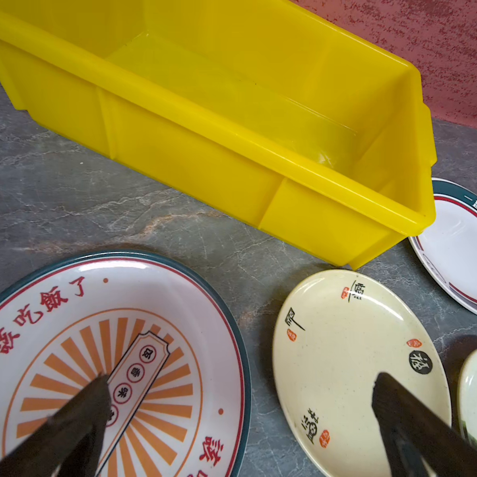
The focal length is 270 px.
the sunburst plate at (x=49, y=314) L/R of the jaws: Left.
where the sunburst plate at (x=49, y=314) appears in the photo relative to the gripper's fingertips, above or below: Above.
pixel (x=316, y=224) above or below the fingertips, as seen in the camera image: Above.
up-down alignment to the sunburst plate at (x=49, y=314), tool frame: 38 mm down.
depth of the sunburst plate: 182 mm.
